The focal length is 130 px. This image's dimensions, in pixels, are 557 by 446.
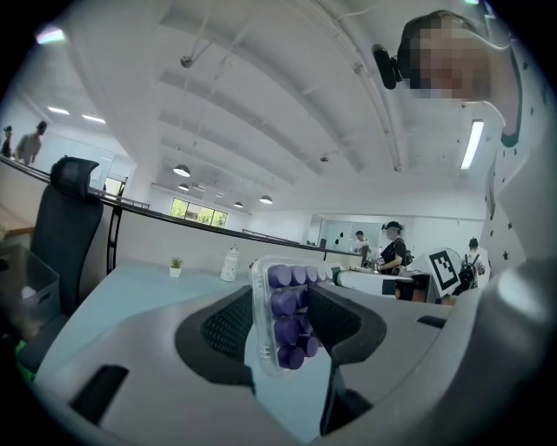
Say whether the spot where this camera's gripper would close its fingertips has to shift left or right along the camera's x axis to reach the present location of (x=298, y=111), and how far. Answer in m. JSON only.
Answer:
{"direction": "right", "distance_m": 0.412}

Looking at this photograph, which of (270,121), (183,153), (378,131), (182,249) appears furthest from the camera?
(183,153)

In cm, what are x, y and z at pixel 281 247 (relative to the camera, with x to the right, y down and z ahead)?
(1.6, 22.3, 104.8)

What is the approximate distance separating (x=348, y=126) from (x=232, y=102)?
104.83 inches

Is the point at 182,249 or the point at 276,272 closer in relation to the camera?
the point at 276,272

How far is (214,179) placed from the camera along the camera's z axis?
229.81 inches

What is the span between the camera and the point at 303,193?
5.281m

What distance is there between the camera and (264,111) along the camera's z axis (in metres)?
2.491

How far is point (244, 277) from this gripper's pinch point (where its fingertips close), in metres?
0.747

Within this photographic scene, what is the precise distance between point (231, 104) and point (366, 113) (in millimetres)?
2915

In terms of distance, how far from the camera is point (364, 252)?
3.052m

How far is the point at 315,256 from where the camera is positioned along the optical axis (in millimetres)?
1359

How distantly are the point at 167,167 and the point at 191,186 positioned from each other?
145.6 cm

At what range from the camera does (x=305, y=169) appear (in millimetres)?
4646

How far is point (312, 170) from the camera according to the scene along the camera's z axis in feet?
14.464

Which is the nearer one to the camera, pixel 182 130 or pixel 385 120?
pixel 385 120

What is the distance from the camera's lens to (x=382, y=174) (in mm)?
3100

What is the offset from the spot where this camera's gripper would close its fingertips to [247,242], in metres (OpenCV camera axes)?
(-0.222, 0.096, 0.747)

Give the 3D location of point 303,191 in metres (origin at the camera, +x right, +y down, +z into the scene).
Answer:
(0.987, -1.212, 5.319)

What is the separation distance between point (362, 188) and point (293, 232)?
2.993 meters

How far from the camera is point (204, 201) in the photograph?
570.5cm

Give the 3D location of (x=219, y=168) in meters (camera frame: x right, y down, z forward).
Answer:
(-2.470, -2.144, 4.947)

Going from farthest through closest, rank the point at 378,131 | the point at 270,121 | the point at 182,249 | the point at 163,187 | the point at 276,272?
the point at 163,187, the point at 270,121, the point at 378,131, the point at 182,249, the point at 276,272

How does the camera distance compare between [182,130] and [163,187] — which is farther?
[163,187]

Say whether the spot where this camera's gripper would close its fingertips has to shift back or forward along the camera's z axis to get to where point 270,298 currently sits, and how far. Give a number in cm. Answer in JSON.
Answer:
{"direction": "back", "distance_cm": 1.9}

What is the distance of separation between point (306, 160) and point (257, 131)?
182.1cm

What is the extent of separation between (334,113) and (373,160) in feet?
6.050
